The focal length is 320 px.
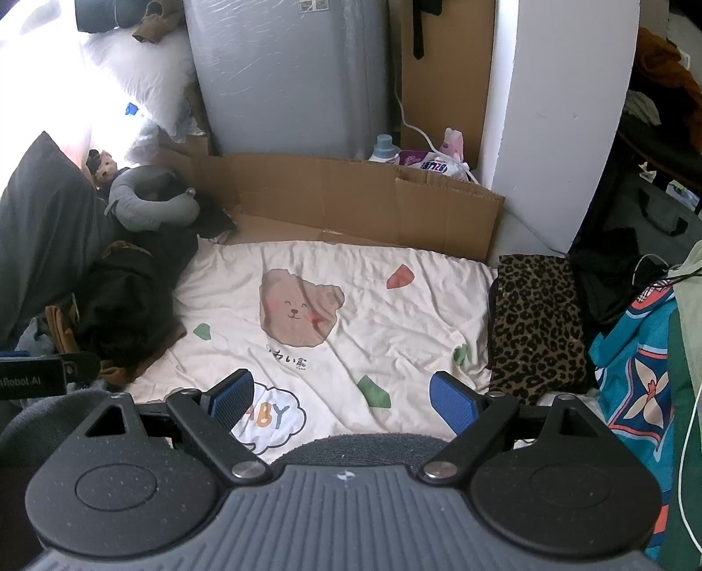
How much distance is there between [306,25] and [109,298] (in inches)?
28.86

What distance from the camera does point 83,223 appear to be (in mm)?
644

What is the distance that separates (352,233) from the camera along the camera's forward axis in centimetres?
85.6

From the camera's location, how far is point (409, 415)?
0.549 meters

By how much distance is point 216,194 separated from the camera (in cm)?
93.0

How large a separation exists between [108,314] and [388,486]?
2.400 feet

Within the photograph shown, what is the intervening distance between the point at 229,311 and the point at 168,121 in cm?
57.1

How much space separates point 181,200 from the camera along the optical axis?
0.830 metres

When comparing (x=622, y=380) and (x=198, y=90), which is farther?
(x=198, y=90)

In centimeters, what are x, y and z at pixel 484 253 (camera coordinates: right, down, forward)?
(32.7, -10.6, 73.0)

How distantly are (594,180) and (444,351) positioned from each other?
0.491m

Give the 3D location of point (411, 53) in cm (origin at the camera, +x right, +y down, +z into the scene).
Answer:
(17.6, -66.7, 69.7)

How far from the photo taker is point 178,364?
0.637 m

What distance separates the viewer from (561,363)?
1.697 ft

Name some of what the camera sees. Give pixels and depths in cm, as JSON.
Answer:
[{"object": "folded leopard-print garment", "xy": [537, 325], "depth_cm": 55.6}, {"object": "cardboard wall", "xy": [351, 193], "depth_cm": 76.2}, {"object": "black garment", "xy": [127, 302], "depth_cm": 59.6}, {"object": "cream bear-print sheet", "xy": [342, 299], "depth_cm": 72.2}, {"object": "grey appliance", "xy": [289, 74], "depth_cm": 62.1}]

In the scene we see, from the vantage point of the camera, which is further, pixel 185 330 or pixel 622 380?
pixel 185 330

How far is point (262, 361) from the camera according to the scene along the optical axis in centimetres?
63.4

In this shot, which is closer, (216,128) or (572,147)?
(572,147)
